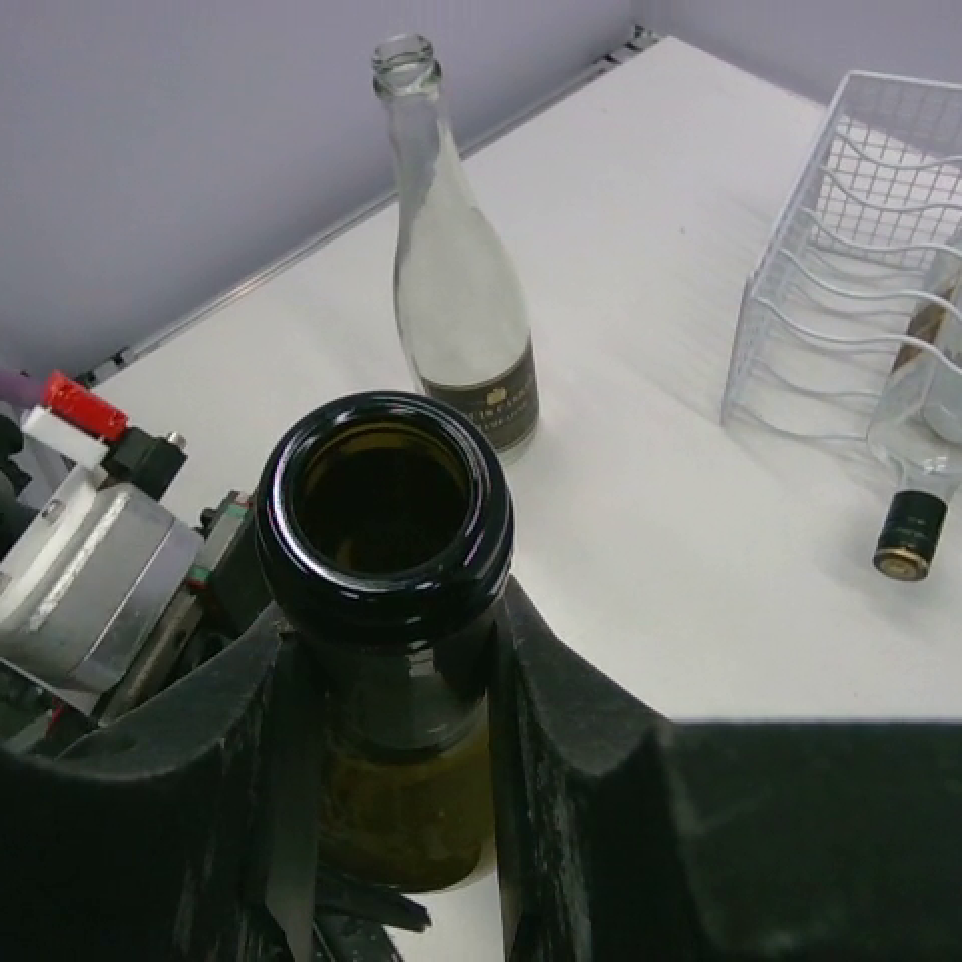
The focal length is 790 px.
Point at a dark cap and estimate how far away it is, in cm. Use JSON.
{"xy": [914, 520], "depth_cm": 44.8}
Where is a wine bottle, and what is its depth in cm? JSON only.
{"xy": [942, 429], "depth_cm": 49.8}
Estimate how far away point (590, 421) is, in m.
0.591
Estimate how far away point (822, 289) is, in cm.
61.0
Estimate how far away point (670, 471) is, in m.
0.557
